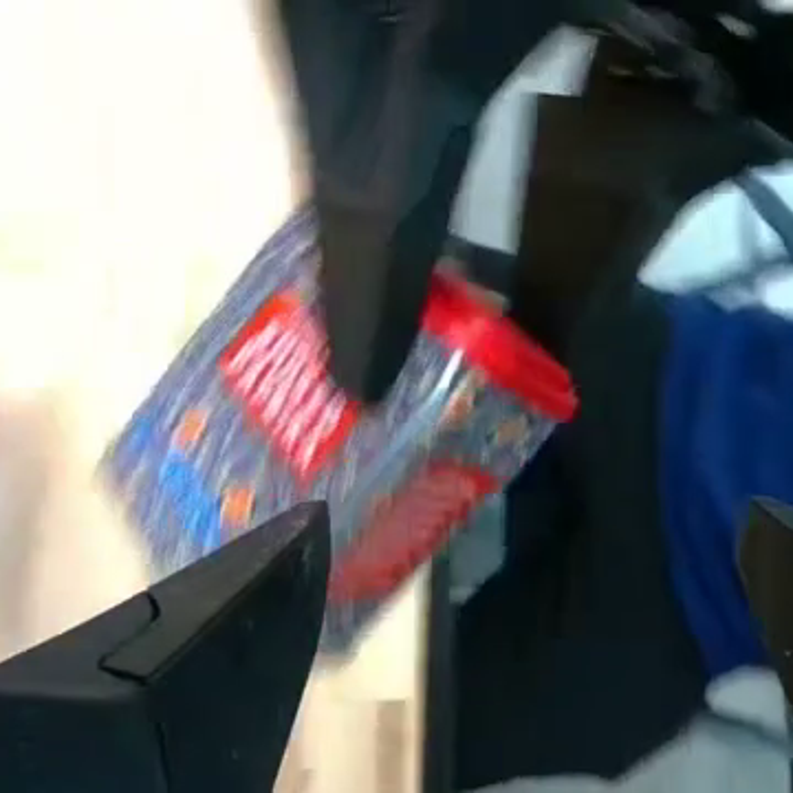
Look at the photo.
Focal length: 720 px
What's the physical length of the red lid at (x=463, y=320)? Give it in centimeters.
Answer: Tip to tip, the red lid at (x=463, y=320) measures about 3.3 centimetres.
